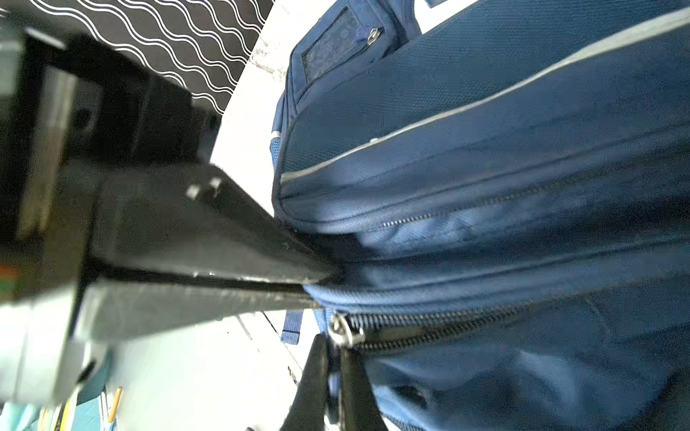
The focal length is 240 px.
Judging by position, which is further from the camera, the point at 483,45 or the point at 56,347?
the point at 483,45

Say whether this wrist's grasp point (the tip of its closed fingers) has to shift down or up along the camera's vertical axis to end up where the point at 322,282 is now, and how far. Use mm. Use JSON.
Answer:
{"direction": "up", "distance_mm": 23}

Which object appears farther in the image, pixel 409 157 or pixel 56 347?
pixel 409 157

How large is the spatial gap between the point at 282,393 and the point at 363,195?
33.4 cm

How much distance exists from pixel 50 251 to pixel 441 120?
0.137 m

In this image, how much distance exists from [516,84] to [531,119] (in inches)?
0.84

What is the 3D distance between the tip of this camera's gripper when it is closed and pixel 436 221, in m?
0.063

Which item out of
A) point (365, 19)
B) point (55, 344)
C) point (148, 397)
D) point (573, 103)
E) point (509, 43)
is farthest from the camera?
point (148, 397)

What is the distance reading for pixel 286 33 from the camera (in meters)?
0.505

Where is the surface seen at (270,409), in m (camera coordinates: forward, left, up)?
(0.333, 0.091, -0.255)

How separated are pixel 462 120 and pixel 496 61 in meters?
0.041

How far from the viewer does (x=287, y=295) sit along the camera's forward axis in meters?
0.099

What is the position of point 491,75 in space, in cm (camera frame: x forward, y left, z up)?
(11.5, -7.4, 6.1)

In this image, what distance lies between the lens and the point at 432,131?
10.8 centimetres

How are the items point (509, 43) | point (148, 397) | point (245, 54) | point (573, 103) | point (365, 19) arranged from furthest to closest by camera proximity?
point (245, 54) > point (148, 397) > point (365, 19) > point (509, 43) > point (573, 103)

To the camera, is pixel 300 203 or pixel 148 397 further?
pixel 148 397

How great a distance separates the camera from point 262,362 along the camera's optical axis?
35.9 centimetres

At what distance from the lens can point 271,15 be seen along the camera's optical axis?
1.843ft

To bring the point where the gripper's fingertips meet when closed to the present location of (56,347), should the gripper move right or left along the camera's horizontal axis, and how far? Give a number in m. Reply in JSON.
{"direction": "left", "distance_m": 0.078}

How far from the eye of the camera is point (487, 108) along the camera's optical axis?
100mm

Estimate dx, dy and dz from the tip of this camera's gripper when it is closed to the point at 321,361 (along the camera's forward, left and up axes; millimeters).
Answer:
(-18, 5, 6)

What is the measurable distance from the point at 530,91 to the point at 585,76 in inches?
0.62

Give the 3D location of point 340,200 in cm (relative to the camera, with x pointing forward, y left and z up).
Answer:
(10.9, -0.2, 0.5)

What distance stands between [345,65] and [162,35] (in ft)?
1.646

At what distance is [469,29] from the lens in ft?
0.429

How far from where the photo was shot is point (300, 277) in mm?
97

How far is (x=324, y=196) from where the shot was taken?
0.367 ft
